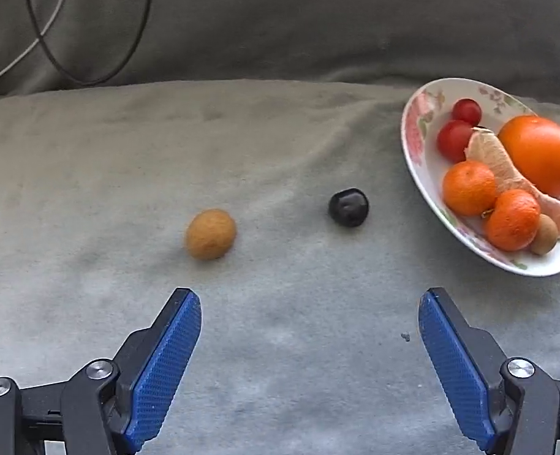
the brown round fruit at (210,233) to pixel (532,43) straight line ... 14 inches
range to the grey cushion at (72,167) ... 9 inches
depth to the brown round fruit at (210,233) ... 8 inches
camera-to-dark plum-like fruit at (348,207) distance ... 9 inches
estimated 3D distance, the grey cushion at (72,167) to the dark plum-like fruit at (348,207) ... 7 inches
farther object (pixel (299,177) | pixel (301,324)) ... pixel (299,177)
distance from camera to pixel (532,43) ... 11 inches
